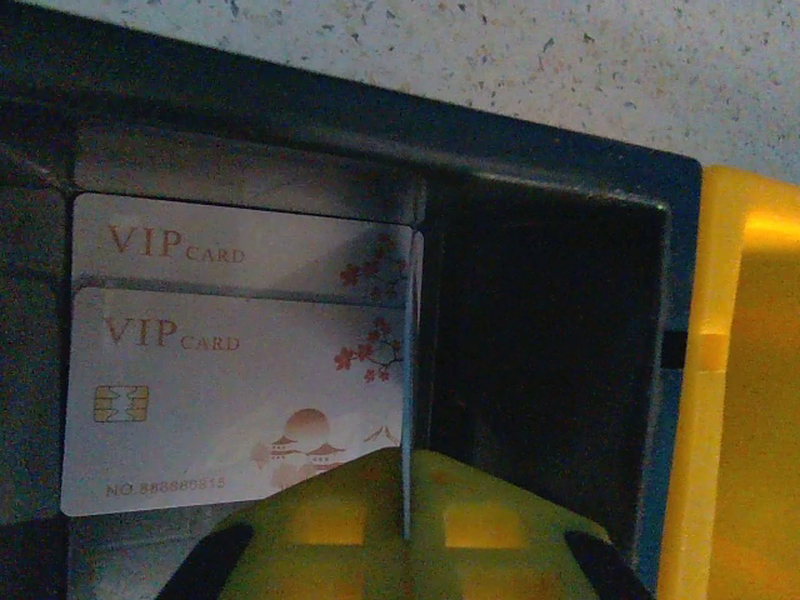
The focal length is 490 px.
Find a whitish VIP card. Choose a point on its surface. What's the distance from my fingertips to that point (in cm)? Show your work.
Where the fingertips would meet: at (406, 478), depth ≈ 9.3 cm
Whitish VIP card: at (206, 399), depth ≈ 12.3 cm
Forward = object depth − fingertip depth = 12.3 − 9.3 = 3.0 cm
Right of the fingertips ≈ -5.0 cm
Down from the fingertips ≈ -0.9 cm
Total distance = √(forward² + right² + down²) = √(3.0² + (-5.0)² + (-0.9)²) = 5.9 cm
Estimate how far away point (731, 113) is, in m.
0.21
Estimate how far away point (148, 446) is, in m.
0.12
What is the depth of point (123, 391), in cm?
11.5
